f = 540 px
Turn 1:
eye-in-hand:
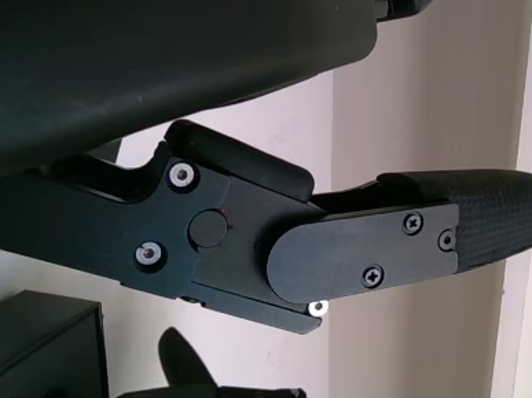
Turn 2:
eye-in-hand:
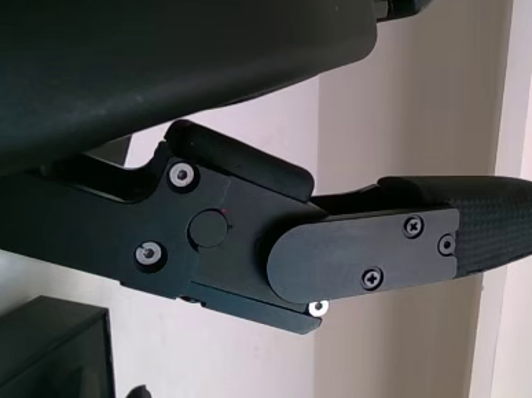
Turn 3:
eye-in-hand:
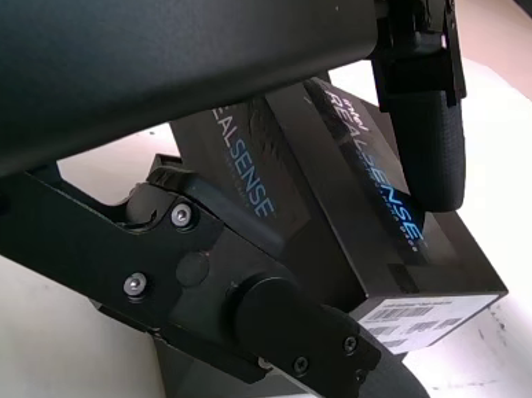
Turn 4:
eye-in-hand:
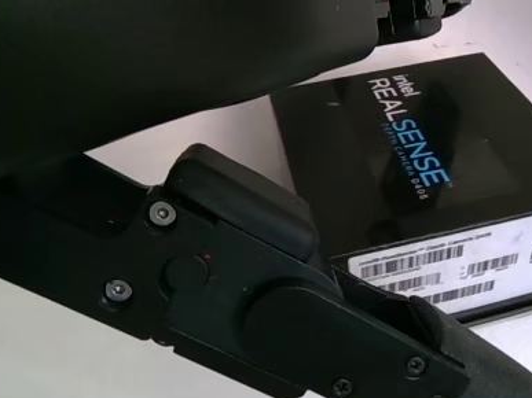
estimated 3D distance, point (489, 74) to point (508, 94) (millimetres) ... 15
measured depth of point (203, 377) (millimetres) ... 219
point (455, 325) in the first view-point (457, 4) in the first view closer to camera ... point (457, 4) in the first view
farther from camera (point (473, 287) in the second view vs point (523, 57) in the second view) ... point (473, 287) in the second view
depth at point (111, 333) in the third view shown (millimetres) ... 184
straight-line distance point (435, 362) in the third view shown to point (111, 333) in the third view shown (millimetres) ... 140
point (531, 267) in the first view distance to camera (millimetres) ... 575
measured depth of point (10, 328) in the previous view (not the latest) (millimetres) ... 172
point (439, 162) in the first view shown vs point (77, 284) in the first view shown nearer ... point (77, 284) in the first view shown
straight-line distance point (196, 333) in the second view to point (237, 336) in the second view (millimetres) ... 66
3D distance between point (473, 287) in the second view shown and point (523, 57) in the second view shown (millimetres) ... 256
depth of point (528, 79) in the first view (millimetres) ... 462
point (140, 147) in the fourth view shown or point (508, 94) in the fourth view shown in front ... point (508, 94) in the fourth view shown
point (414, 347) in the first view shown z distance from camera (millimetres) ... 615
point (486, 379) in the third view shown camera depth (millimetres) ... 243
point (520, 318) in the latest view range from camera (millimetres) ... 217
